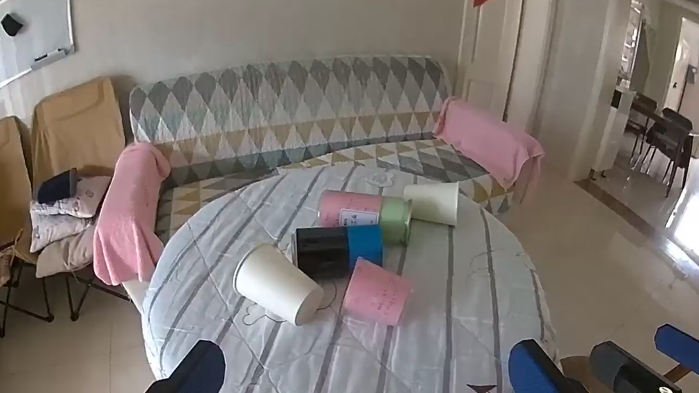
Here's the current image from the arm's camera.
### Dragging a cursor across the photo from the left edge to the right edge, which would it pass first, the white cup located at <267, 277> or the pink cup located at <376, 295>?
the white cup

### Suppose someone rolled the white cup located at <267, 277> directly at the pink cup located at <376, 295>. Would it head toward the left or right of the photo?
right

